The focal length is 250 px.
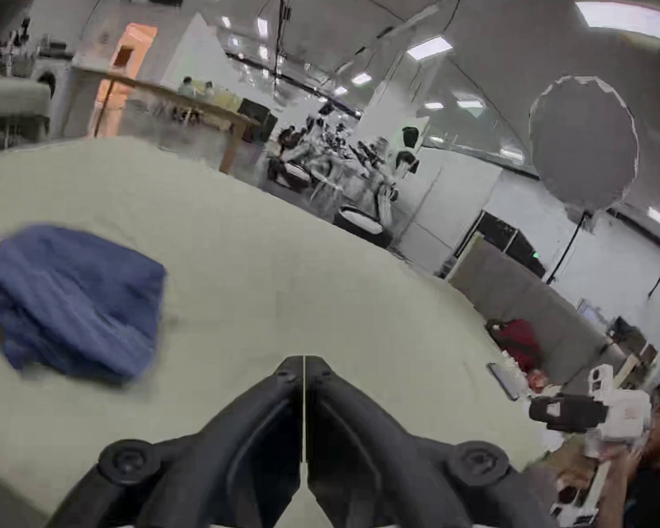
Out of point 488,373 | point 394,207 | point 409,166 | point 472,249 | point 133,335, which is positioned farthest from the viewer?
point 394,207

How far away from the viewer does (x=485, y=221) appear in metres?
4.23

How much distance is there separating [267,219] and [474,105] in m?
8.81

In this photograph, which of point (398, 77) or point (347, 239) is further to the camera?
point (398, 77)

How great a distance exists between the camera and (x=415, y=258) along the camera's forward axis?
3.40 m

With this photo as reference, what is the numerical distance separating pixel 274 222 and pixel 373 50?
7.49m

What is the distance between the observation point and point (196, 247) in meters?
0.41

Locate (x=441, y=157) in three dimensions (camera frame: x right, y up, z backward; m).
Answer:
(1.764, 1.607, -3.413)

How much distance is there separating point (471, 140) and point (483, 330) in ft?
30.86

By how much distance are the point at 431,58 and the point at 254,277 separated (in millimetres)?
7316

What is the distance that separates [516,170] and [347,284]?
860.9 centimetres

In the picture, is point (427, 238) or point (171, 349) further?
point (427, 238)

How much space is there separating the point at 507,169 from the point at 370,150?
278.55 inches

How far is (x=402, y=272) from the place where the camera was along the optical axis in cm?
106.9

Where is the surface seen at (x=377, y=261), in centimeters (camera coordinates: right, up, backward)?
(19.3, 1.0, -100.2)

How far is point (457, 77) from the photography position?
539.2 cm

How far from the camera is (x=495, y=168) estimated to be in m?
2.54

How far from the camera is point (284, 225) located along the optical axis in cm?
77.3

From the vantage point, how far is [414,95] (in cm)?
512.6

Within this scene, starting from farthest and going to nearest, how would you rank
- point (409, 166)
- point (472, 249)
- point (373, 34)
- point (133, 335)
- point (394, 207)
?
point (373, 34)
point (394, 207)
point (409, 166)
point (472, 249)
point (133, 335)

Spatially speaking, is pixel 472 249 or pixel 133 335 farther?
pixel 472 249

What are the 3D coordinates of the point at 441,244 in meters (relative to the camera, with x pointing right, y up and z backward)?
(1.460, 0.241, -3.064)

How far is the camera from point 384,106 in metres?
5.24
